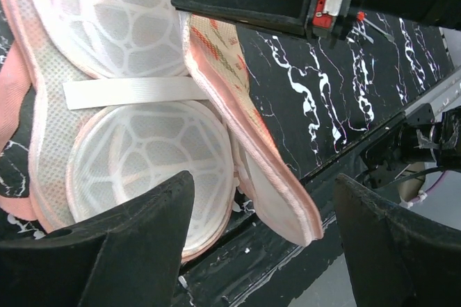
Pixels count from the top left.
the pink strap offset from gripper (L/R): left 0.198m
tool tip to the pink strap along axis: 0.105m
